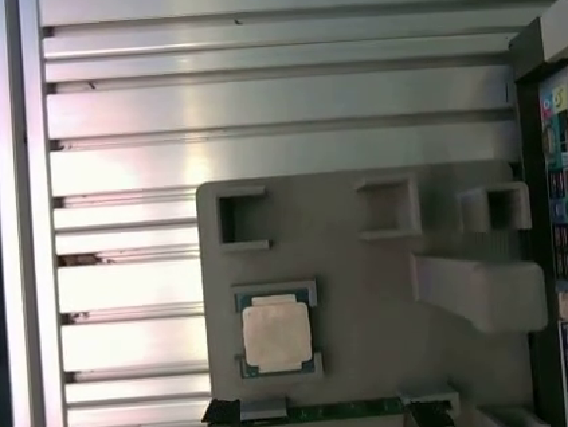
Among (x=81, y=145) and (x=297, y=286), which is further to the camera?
(x=81, y=145)

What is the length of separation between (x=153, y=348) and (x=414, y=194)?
0.20 meters

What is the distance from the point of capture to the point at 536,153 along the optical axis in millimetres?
349

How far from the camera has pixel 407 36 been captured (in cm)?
37.1

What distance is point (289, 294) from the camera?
1.133ft

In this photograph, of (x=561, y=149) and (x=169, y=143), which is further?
(x=169, y=143)

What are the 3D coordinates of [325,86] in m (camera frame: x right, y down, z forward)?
(0.029, -0.088, 0.368)

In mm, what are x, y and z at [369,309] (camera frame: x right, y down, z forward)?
(58, 65, 358)

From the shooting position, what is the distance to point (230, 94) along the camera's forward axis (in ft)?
1.21

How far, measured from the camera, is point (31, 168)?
1.191 feet

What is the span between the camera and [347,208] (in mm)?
359

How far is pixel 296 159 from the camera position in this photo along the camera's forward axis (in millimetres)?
366

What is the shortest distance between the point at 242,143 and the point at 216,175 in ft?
0.09

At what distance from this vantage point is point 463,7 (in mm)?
372

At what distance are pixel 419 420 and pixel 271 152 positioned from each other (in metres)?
0.26

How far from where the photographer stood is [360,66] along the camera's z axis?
0.37m

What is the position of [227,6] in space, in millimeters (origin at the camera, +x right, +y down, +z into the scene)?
(-39, -144, 370)

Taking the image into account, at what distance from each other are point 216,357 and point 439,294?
15.2 cm

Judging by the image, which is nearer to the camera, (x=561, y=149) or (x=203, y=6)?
(x=561, y=149)

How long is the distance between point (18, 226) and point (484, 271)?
0.984 feet

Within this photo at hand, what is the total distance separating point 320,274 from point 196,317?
0.291 ft
